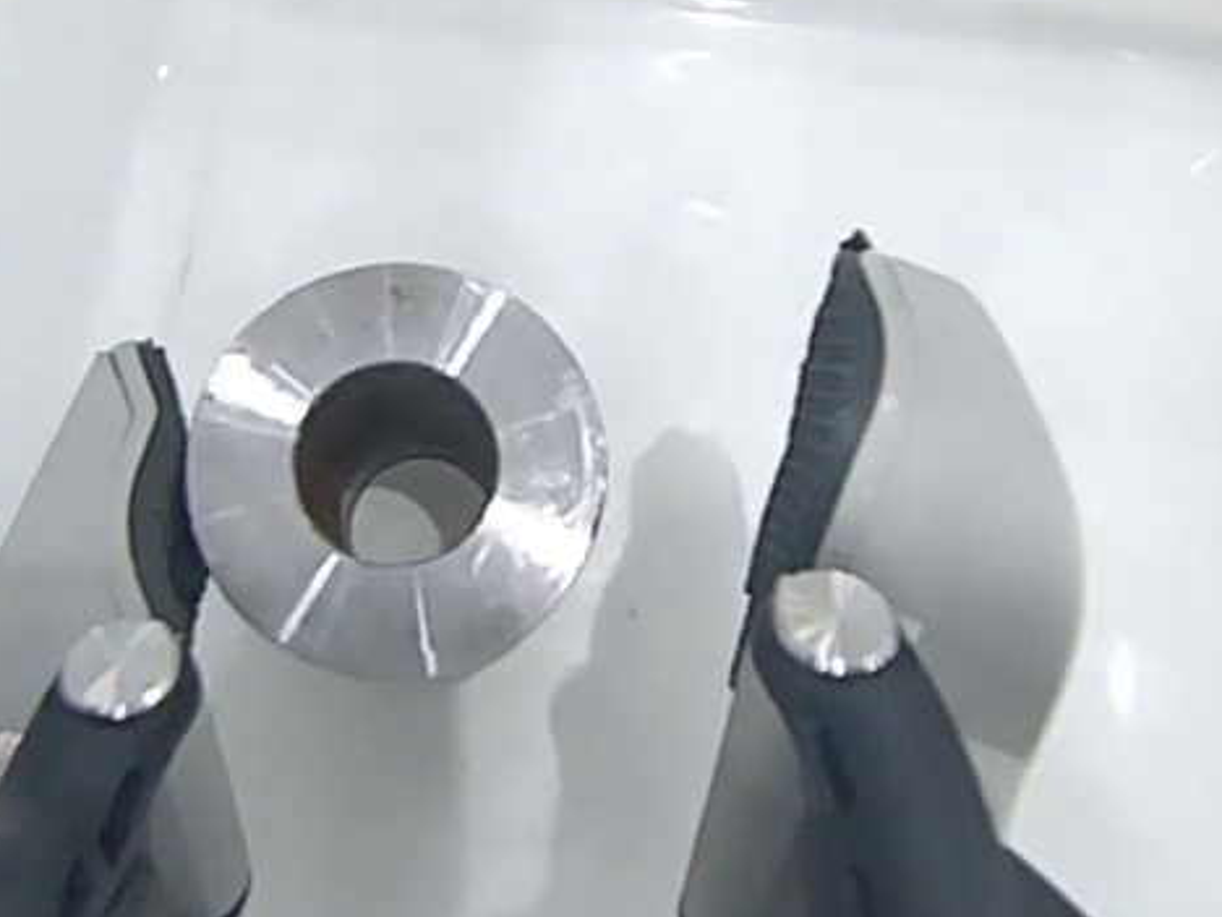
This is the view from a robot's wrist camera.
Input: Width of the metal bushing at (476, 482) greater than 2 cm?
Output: Yep
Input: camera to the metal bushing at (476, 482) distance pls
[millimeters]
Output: About 120 mm.
